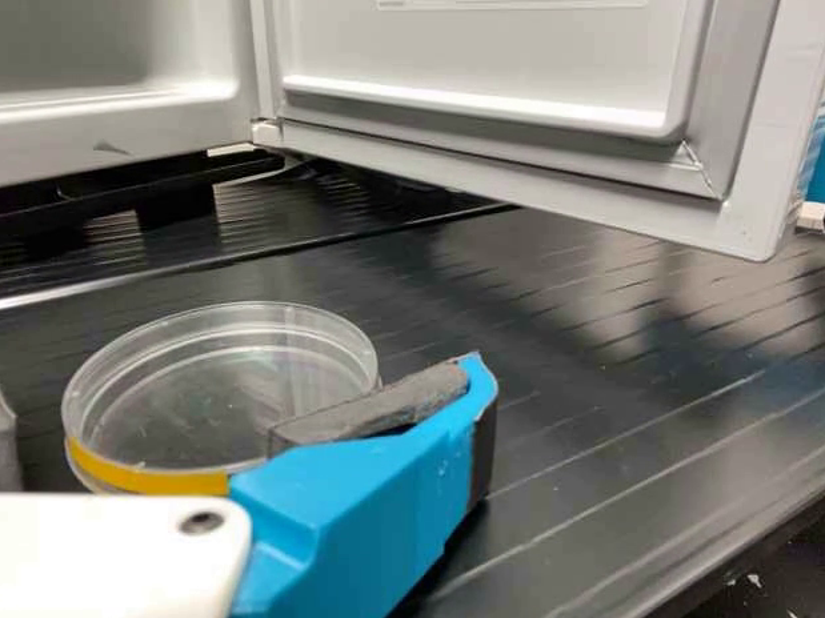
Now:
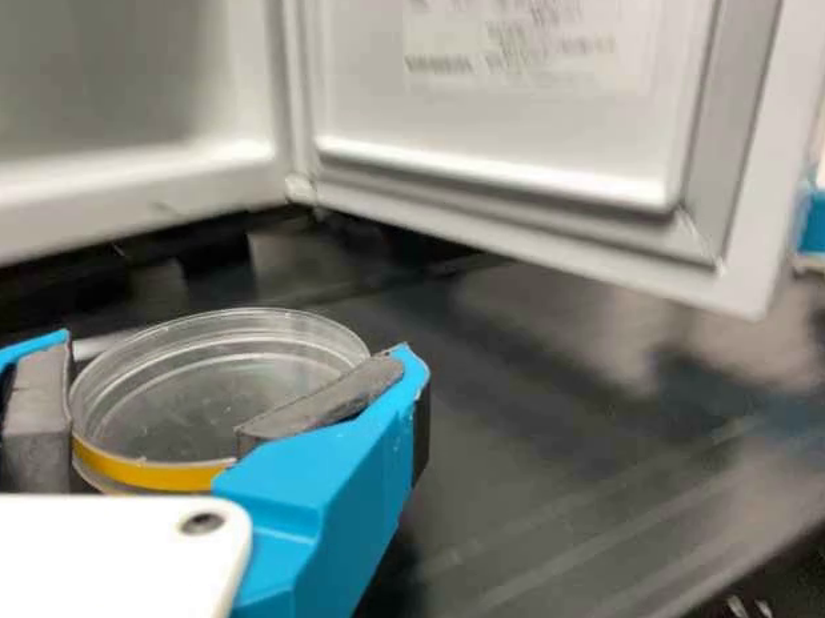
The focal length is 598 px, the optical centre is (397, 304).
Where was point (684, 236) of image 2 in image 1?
[687, 169]
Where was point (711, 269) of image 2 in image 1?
[715, 206]
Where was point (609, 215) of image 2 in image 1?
[603, 149]
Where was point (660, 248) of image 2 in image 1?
[660, 184]
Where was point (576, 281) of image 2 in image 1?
[563, 231]
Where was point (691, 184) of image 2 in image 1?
[695, 110]
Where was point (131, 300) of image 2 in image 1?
[82, 249]
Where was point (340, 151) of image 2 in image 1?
[308, 85]
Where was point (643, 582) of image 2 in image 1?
[637, 558]
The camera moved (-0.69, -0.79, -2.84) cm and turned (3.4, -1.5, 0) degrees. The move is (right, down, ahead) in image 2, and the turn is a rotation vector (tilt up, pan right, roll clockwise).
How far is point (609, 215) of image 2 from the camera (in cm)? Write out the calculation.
In image 1: (603, 149)
Lens distortion: small
Without the rotation = (603, 149) rotated by (-3.4, 1.5, 0) degrees = (618, 185)
Parallax in y = 185 - 215 = -30 px
Pixels from centre = 185 - 304 = -119 px
Depth = (focal length × move down - pixels from centre × move ahead) / parallax = (598 × (-0.79) - (-119) × (-2.84)) / (-30) = (-472.42 - 337.96) / (-30) = -810.38 / (-30) = 27.0 cm
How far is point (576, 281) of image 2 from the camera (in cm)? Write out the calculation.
In image 1: (563, 231)
Lens distortion: small
Without the rotation = (563, 231) rotated by (-3.4, 1.5, 0) degrees = (579, 266)
Parallax in y = 266 - 281 = -15 px
Pixels from centre = 266 - 304 = -38 px
Depth = (focal length × move down - pixels from centre × move ahead) / parallax = (598 × (-0.79) - (-38) × (-2.84)) / (-15) = (-472.42 - 107.92) / (-15) = -580.34 / (-15) = 38.7 cm
